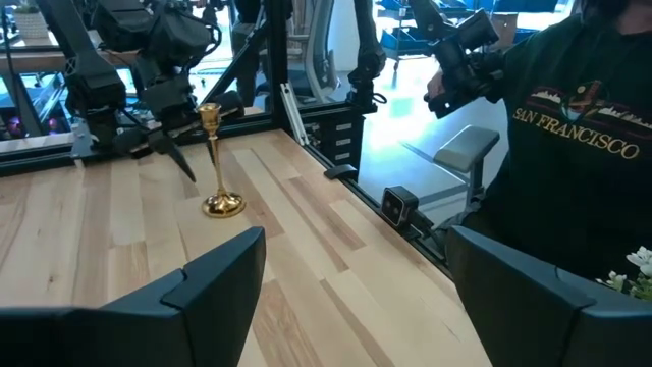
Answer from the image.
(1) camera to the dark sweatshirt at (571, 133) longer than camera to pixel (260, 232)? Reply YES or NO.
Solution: YES
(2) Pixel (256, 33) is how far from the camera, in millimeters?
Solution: It's 706 mm away.
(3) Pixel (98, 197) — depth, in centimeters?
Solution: Looks like 56.0 cm.
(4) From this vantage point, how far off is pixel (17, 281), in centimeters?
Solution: That's 39.8 cm.
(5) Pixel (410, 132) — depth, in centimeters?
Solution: Estimated at 311.2 cm.
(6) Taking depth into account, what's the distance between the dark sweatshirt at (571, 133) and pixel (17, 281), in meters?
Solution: Close to 0.768 m.
